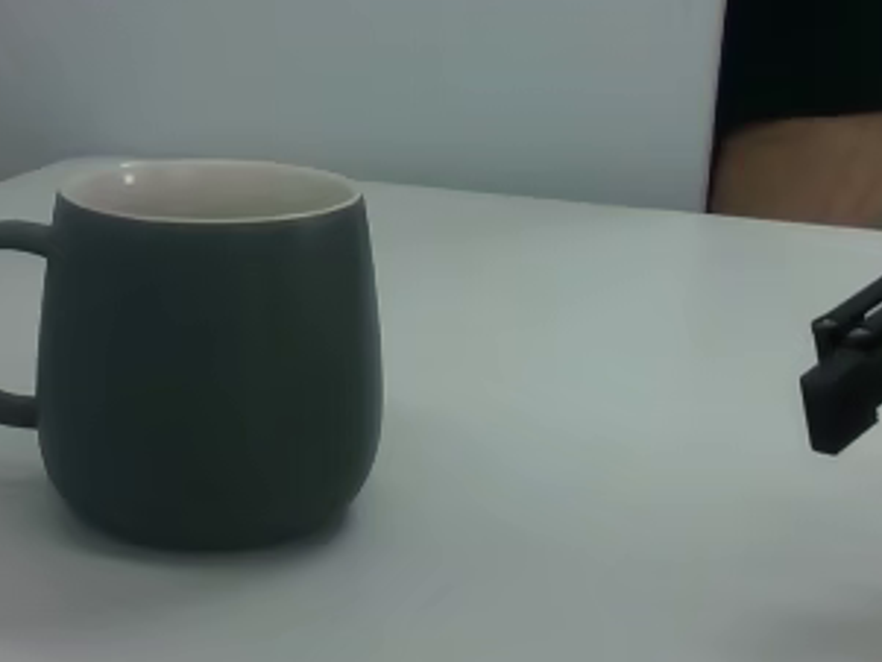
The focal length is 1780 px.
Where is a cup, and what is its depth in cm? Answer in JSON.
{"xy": [206, 376], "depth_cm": 44.3}
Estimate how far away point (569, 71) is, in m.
0.832
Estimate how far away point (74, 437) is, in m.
0.460
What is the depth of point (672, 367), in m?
0.615
